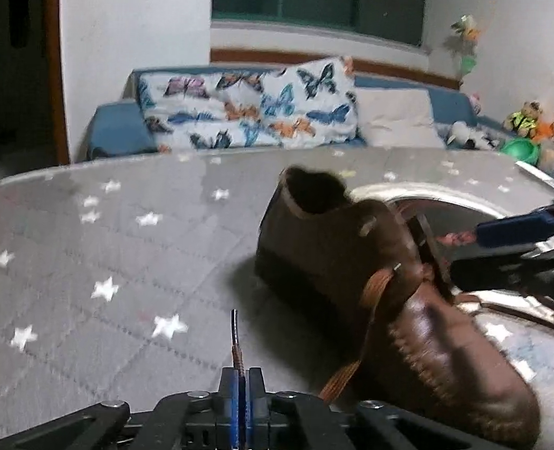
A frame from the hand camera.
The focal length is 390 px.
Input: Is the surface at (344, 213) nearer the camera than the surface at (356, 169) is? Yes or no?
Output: Yes
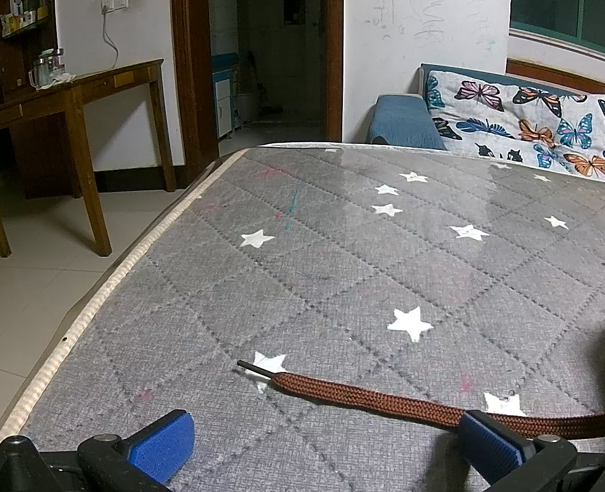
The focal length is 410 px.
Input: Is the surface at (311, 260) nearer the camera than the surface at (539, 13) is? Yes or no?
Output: Yes
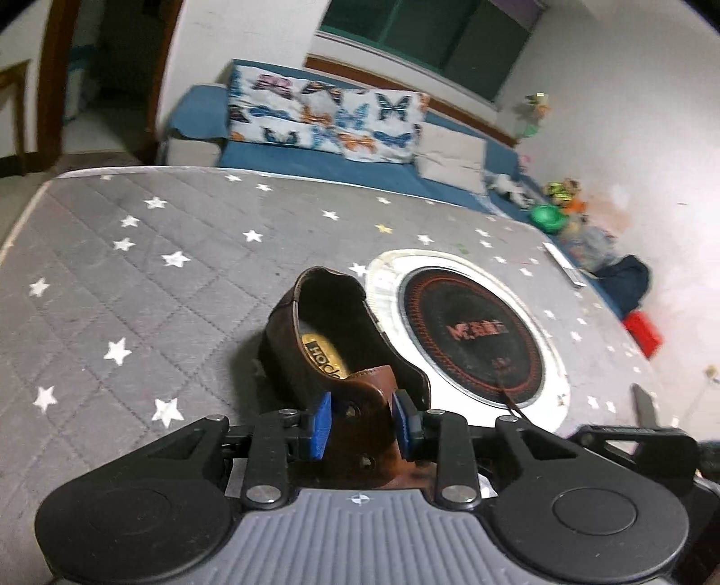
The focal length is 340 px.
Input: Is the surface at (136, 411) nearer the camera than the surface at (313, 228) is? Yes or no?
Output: Yes
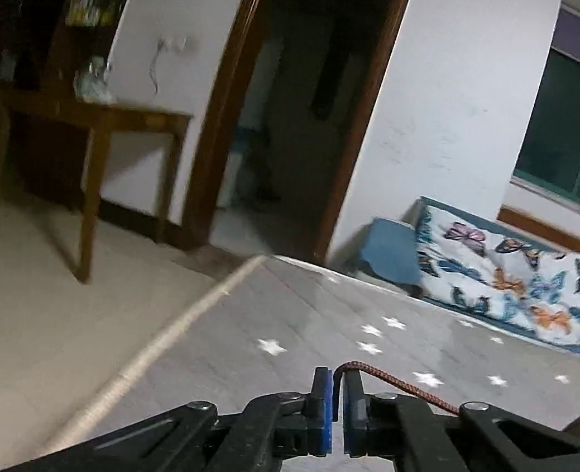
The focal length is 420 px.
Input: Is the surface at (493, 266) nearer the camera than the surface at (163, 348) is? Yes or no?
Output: No
